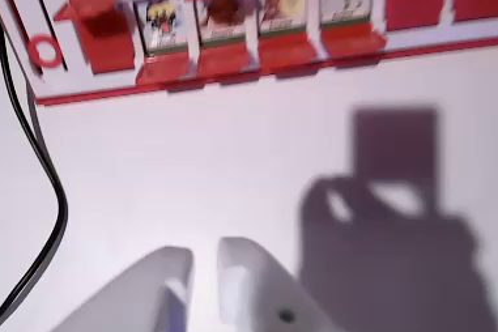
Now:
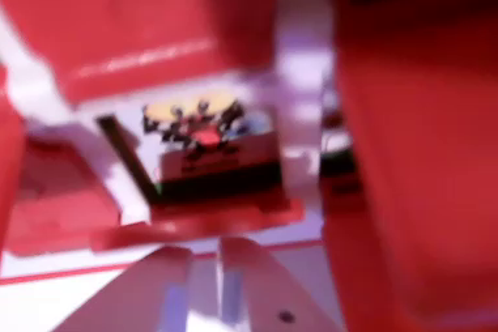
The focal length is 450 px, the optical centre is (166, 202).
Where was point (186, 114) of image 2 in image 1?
[157, 14]
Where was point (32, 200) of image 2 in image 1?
[107, 37]
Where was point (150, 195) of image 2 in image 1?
[144, 51]
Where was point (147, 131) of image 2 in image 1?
[145, 21]
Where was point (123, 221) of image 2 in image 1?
[133, 58]
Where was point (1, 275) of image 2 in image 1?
[81, 91]
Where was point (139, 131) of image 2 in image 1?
[143, 20]
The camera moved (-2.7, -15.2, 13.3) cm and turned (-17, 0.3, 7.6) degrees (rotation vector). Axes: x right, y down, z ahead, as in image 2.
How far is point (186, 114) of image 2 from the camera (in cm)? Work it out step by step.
Match in image 1: (157, 14)
Lens distortion: small
Without the rotation = (157, 14) rotated by (17, -0.3, -7.6) degrees = (113, -167)
Parallax in y = -167 - 114 = -281 px
Pixels from centre = -167 - 202 = -369 px
Depth = (focal length · move down - pixels from centre · move ahead) / parallax = (450 · (-15.2) - (-369) · 13.3) / (-281) = (-6840 - (-4907.7)) / (-281) = -1932.3 / (-281) = 6.9 cm
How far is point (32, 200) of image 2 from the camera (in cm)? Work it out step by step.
Match in image 1: (107, 37)
Lens distortion: small
Without the rotation = (107, 37) rotated by (17, -0.3, -7.6) degrees = (59, -127)
Parallax in y = -127 - 200 = -327 px
Pixels from centre = -127 - 202 = -329 px
Depth = (focal length · move down - pixels from centre · move ahead) / parallax = (450 · (-15.2) - (-329) · 13.3) / (-327) = (-6840 - (-4375.7)) / (-327) = -2464.3 / (-327) = 7.5 cm
